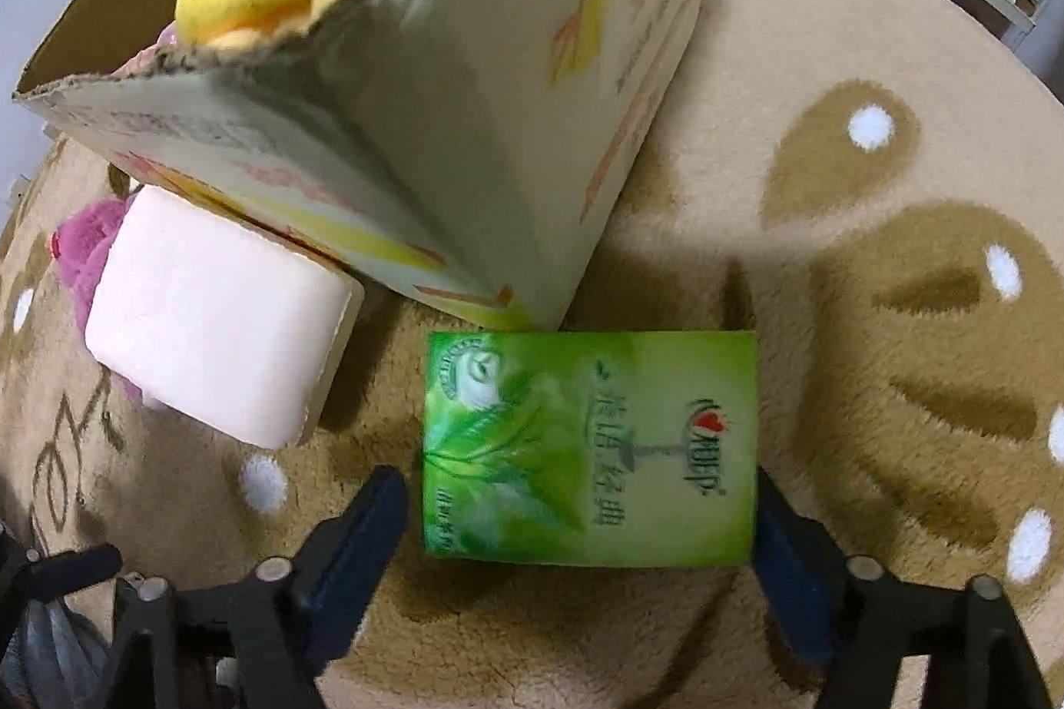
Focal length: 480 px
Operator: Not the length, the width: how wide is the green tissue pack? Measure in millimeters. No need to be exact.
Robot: ~50 millimeters.
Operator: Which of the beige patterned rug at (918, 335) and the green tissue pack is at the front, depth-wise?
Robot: The green tissue pack.
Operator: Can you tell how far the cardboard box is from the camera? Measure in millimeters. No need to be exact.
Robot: ~54 millimeters.
